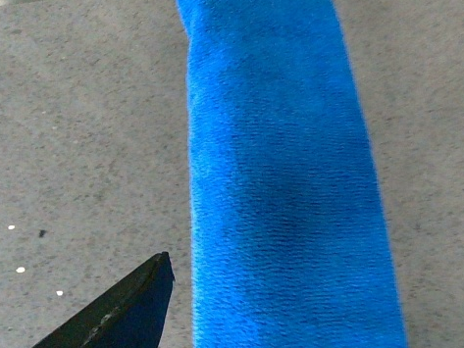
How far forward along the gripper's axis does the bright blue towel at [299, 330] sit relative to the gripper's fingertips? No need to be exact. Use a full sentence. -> In the pointing direction, the distance still to close between the jaws and the bright blue towel is 38 millimeters.
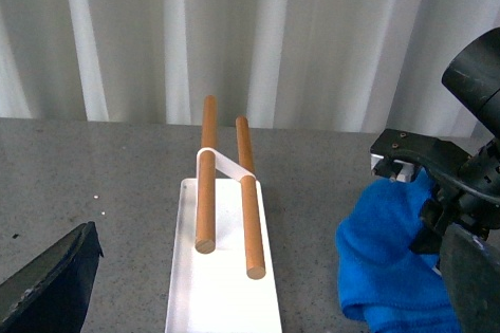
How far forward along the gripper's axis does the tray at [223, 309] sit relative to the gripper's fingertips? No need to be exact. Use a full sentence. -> In the pointing direction, the distance still to close between the jaws and the tray is 202 millimeters.
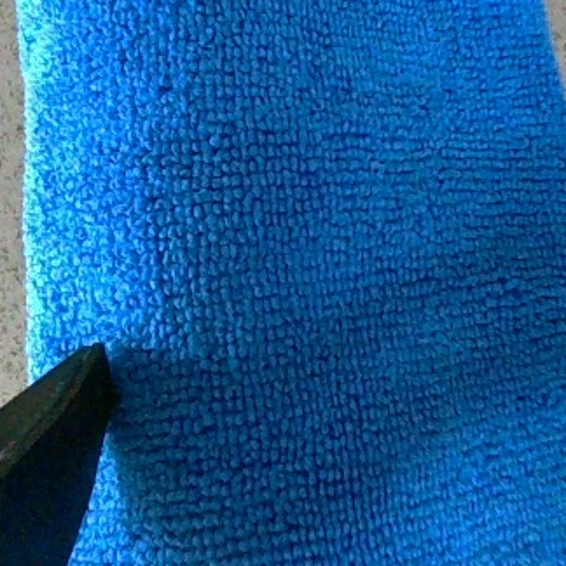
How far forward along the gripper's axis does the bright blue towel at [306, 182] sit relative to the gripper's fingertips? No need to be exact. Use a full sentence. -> In the pointing direction, the distance still to close between the jaws and the bright blue towel is 18 millimeters.
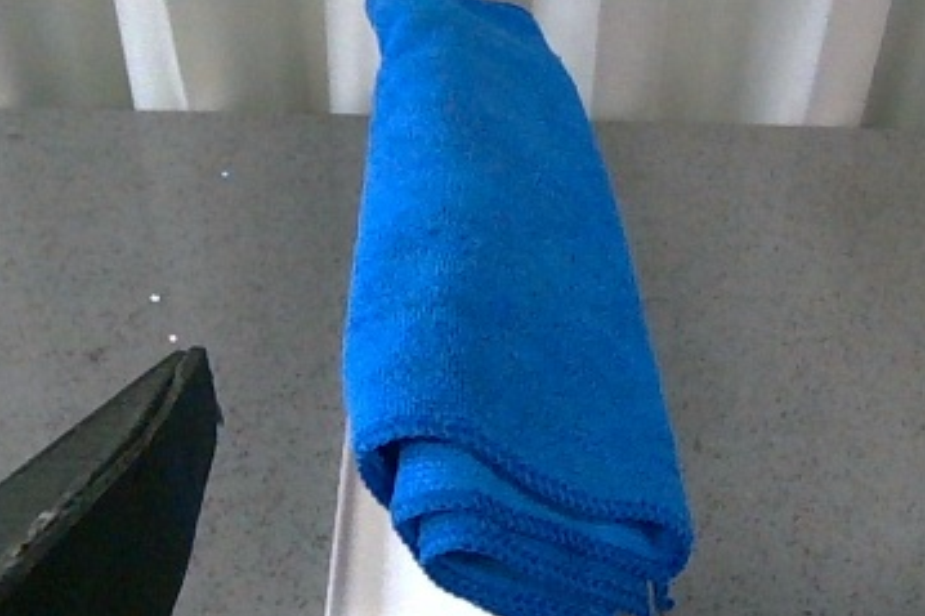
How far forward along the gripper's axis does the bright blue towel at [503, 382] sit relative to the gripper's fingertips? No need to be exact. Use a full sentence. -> In the pointing direction, the distance still to close between the jaws and the bright blue towel is 150 millimeters.
